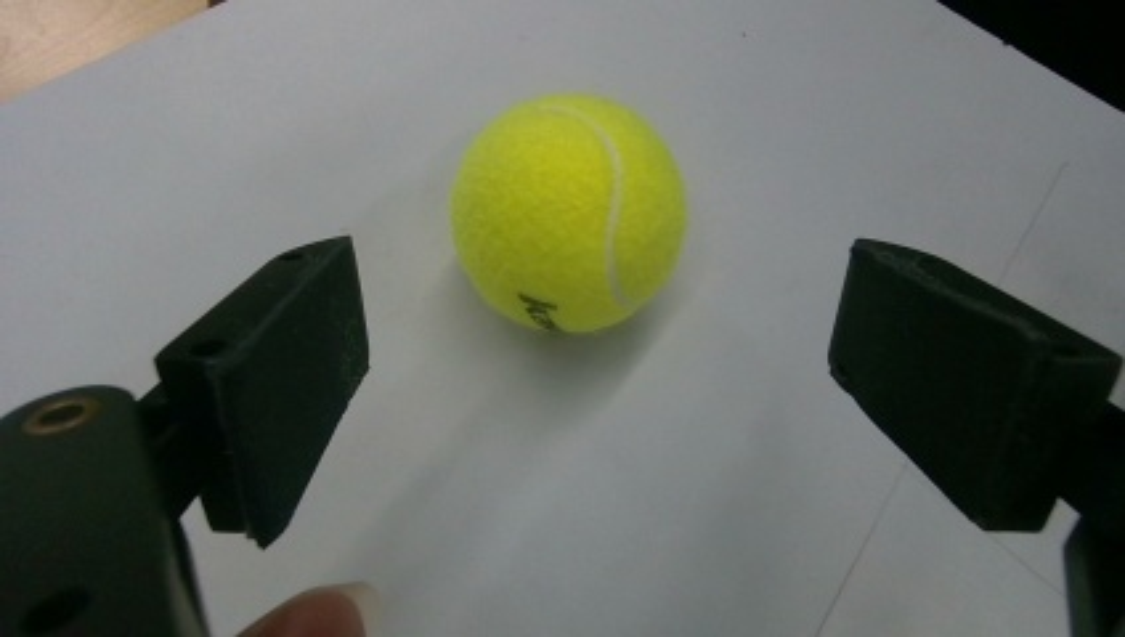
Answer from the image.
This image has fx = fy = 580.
the loose tennis ball at pixel [571, 211] real width (mm) ... 61
distance camera to the loose tennis ball at pixel [571, 211] (mm) ... 135
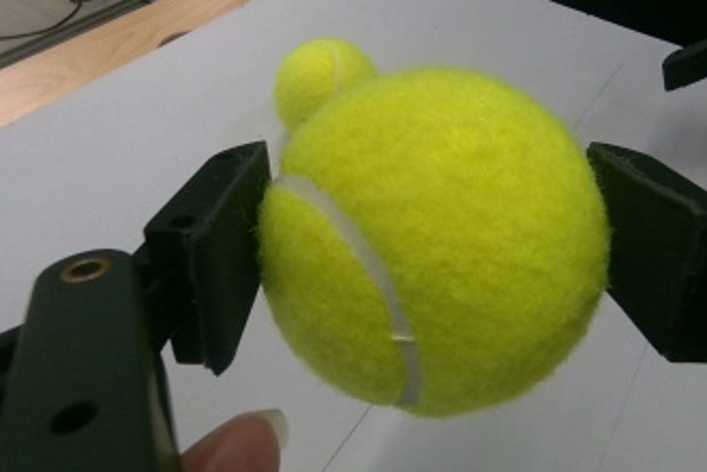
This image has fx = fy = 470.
the fuzzy yellow tennis ball at pixel [435, 241] real width (mm) ... 68
distance camera to the fuzzy yellow tennis ball at pixel [435, 241] (mm) ... 76
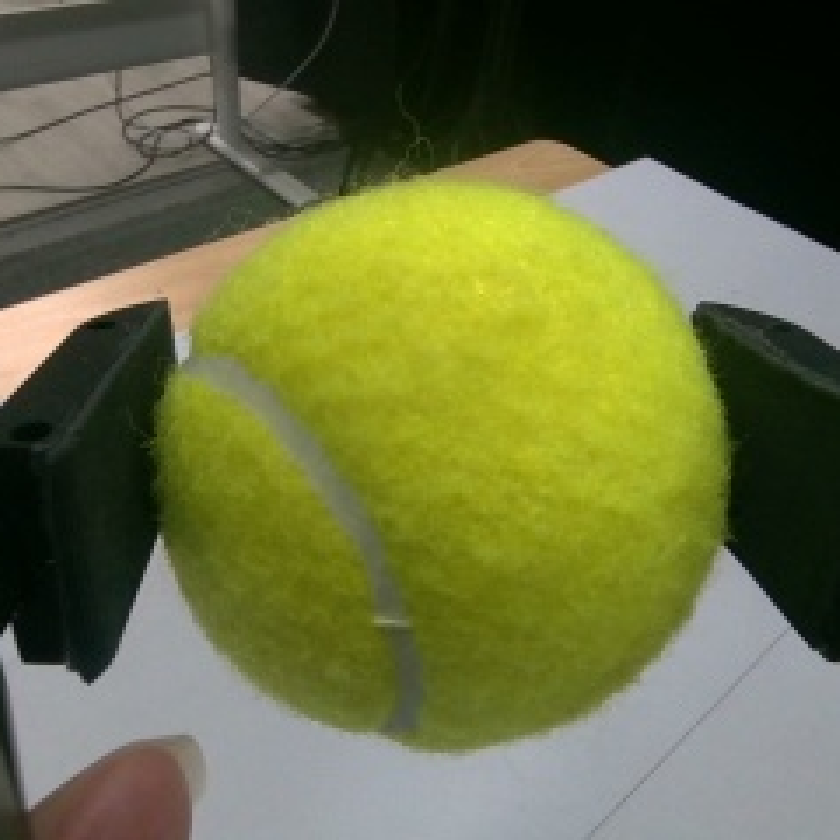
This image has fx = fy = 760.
the ball at pixel [446, 467] real width (mm) ... 67
distance camera to the ball at pixel [446, 467] (mm) ... 75
